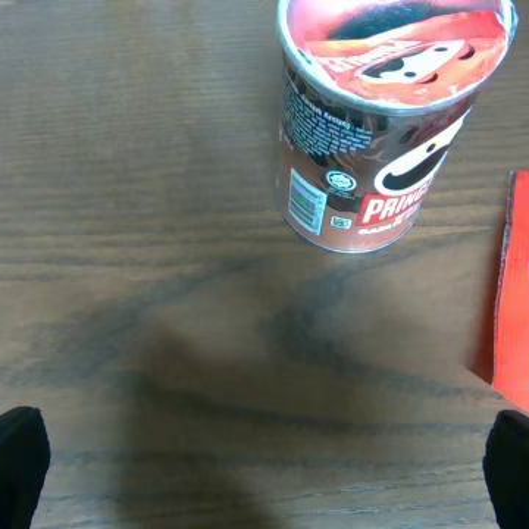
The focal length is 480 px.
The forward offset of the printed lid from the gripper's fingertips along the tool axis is 7.4 cm.
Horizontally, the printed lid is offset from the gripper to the right.
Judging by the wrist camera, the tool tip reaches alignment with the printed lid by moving up.
